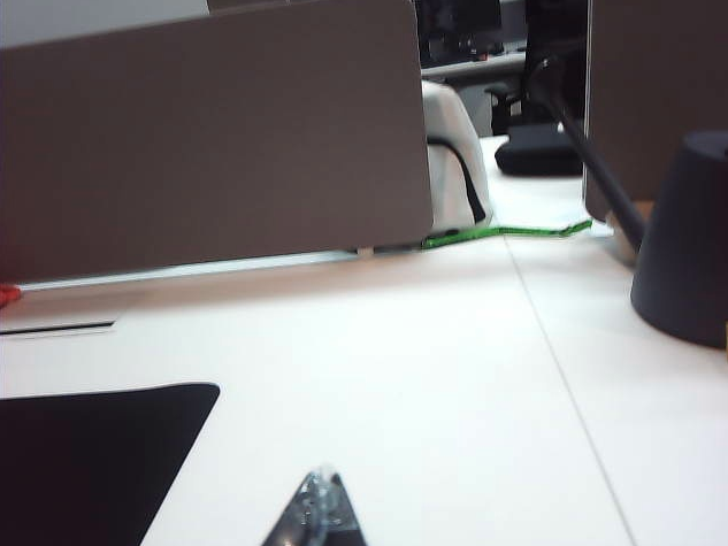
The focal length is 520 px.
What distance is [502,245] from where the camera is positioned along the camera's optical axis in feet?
2.376

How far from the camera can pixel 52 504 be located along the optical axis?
1.323 ft

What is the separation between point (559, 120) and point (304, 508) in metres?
0.628

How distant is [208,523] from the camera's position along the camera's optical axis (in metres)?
0.369

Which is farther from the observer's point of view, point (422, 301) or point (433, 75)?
point (433, 75)

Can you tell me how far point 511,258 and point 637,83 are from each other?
0.826 feet

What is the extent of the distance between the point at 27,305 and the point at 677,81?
917 mm

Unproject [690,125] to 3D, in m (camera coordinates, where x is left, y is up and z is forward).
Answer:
(-0.392, 0.177, 0.623)

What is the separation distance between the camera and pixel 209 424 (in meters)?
0.466

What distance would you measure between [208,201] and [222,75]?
169mm

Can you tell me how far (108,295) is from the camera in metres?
0.763

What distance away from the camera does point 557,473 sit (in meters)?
0.364

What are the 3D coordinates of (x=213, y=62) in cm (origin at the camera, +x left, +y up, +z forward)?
(18.3, 25.6, 64.2)

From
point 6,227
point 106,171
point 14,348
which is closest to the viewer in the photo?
point 14,348

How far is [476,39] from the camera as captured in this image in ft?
11.615

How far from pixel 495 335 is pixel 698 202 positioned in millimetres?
213

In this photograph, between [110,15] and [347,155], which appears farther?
[110,15]

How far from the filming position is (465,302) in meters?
0.594

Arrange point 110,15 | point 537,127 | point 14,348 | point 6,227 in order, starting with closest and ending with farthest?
point 14,348 → point 6,227 → point 537,127 → point 110,15

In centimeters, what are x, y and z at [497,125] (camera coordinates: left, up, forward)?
(-81.5, 89.9, 318.3)

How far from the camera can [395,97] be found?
0.639 metres

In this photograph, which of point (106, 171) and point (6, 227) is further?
point (6, 227)

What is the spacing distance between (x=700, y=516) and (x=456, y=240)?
18.90 inches
